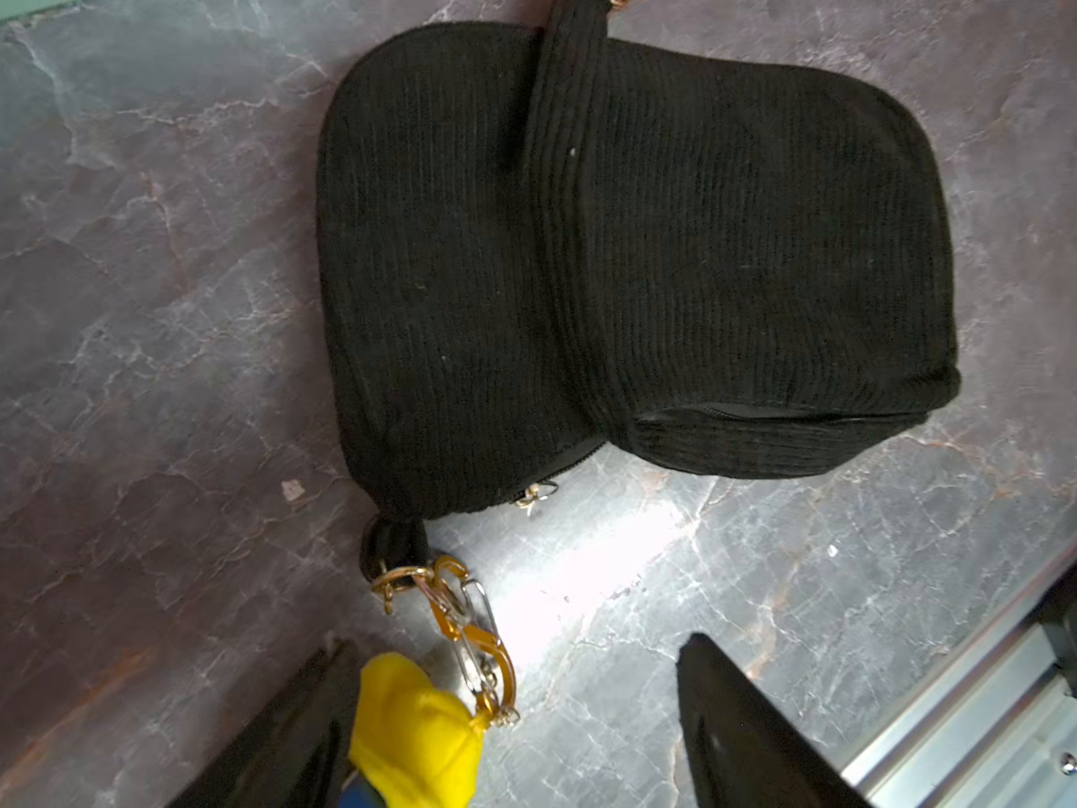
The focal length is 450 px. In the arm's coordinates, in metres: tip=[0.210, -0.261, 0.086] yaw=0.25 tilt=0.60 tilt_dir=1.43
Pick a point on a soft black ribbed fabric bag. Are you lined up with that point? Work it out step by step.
Soft black ribbed fabric bag: pixel (629, 266)
Where the gripper would land, going straight down: (466, 564)
Error right in the picture ≈ 0.056 m
Error up in the picture ≈ 0.100 m
Picture right, in the arm's axes = (cos(yaw), sin(yaw)) = (cos(0.25), sin(0.25)) = (0.969, 0.247)
Picture up, in the arm's axes = (-sin(yaw), cos(yaw)) = (-0.247, 0.969)
Move = error right * picture right + error up * picture up = 0.056 * (0.969, 0.247) + 0.100 * (-0.247, 0.969) = (0.030, 0.111) m
New position = tip + move = (0.210, -0.261) + (0.030, 0.111) = (0.240, -0.150) m
Length of the move = sqrt(0.030^2 + 0.111^2) = 0.115 m
Lined up (within 0.02 m)? 0.115 >= 0.02, so no
